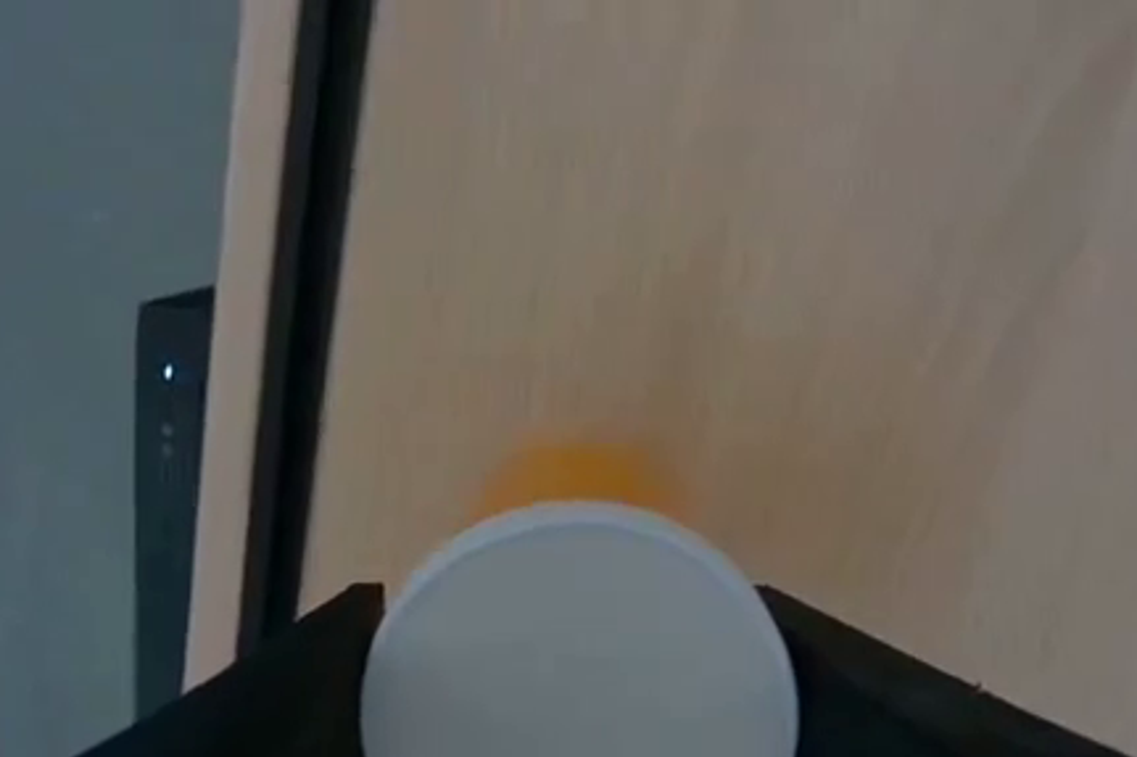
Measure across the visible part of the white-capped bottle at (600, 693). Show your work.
Actual size ≈ 4.2 cm
Endpoints: (362, 693), (795, 693)
Size in pixels = 795 - 362 = 433 px
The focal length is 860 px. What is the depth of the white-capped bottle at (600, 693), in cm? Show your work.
Depth = focal length × actual size / size in pixels = 860 × 4.2 / 433 = 8.3 cm
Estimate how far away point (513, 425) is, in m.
0.158
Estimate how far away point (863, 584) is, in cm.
15.4
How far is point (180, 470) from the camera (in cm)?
59.1
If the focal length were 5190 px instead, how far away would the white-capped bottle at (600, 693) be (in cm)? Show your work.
Depth = focal length × actual size / size in pixels = 5190 × 4.2 / 433 = 50.3 cm
